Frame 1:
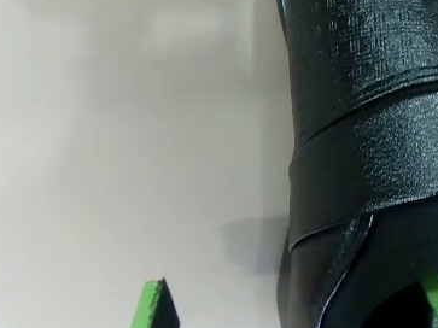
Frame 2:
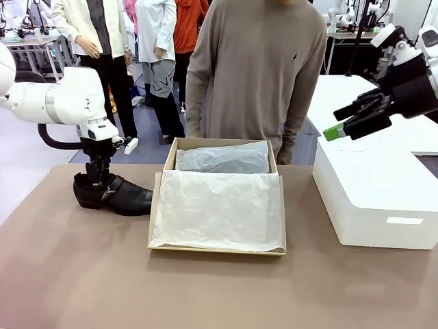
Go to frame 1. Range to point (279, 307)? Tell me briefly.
Point (279, 307) has a depth from the camera of 205 millimetres.
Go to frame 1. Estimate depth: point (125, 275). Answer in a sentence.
From where the picture was taken, point (125, 275) is about 190 millimetres away.
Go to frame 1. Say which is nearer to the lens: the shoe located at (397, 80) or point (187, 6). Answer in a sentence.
The shoe located at (397, 80) and point (187, 6) differ in depth, and the closer of them is the shoe located at (397, 80).
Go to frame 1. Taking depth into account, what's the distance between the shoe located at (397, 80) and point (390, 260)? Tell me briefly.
Straight-line distance, the shoe located at (397, 80) to point (390, 260): 41 millimetres.
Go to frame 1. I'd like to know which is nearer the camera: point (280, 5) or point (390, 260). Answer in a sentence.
Between point (390, 260) and point (280, 5), the nearer to the camera turns out to be point (390, 260).
